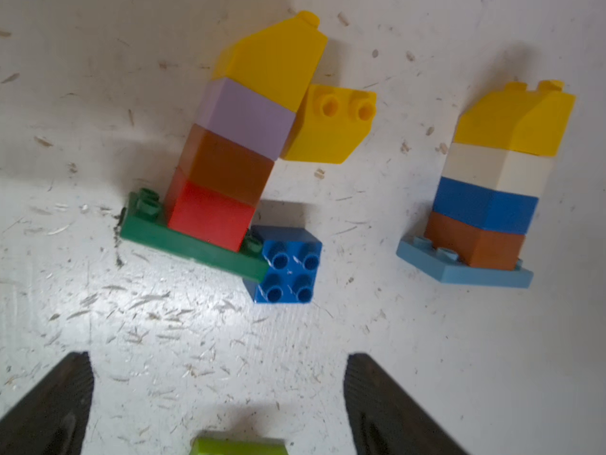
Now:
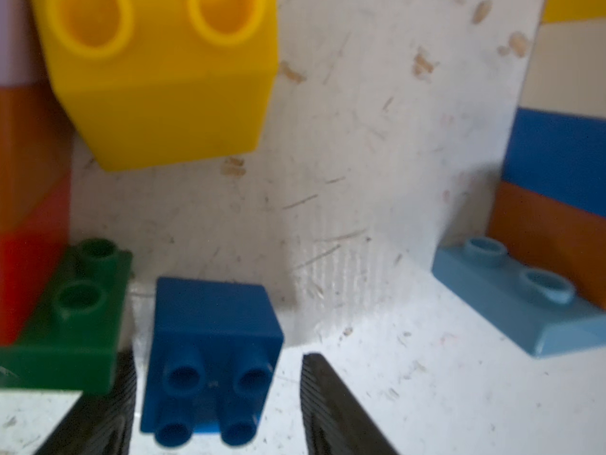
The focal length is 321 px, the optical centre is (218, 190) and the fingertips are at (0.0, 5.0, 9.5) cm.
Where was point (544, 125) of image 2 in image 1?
[450, 184]
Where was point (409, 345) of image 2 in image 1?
[379, 297]
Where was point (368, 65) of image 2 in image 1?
[383, 142]
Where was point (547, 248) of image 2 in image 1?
[449, 240]
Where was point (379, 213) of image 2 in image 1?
[376, 214]
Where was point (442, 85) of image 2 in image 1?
[411, 158]
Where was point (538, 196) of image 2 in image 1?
[446, 217]
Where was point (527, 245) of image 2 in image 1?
[441, 240]
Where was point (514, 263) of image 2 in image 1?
[435, 246]
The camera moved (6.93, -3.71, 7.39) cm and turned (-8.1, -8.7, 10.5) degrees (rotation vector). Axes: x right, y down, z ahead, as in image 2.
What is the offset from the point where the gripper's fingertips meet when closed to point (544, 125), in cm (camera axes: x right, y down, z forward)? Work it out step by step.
Same point in image 1: (450, 184)
Lens distortion: small, but non-square pixels can throw off triangulation
Depth by eye: about 8.0 cm
Right of the camera = (x - centre x) * depth / focal length = (544 - 218) * 8.0 / 321 = 8.1 cm
Down from the camera = (y - centre y) * depth / focal length = (125 - 190) * 8.0 / 321 = -1.6 cm
From the fingertips = (right, down, depth) - fingertips = (8.1, -1.6, 8.0) - (0.0, 5.0, 9.5) = (8.1, -6.6, -1.5) cm
If I closed now, would that point be between the fingertips? no
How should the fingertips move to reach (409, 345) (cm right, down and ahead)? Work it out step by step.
Same point in image 1: (379, 297)
Lens distortion: small
Corrected for the turn = (379, 297) rotated by (8.1, 8.7, -10.5) degrees = (453, 219)
Parallax in y = 219 - 345 = -126 px
Pixels from centre = 219 - 190 = 29 px
Depth = (focal length * move down - pixels from centre * move ahead) / parallax = (321 * (-3.71) - 29 * 7.39) / (-126) = (-1190.91 - 214.31) / (-126) = -1405.22 / (-126) = 11.2 cm
Right of the camera: about 6.7 cm
Down from the camera: about 5.0 cm
From the fingertips = (right, down, depth) - fingertips = (6.7, 5.0, 11.2) - (0.0, 5.0, 9.5) = (6.7, 0.0, 1.7) cm
If I closed now, would that point be between the fingertips? no
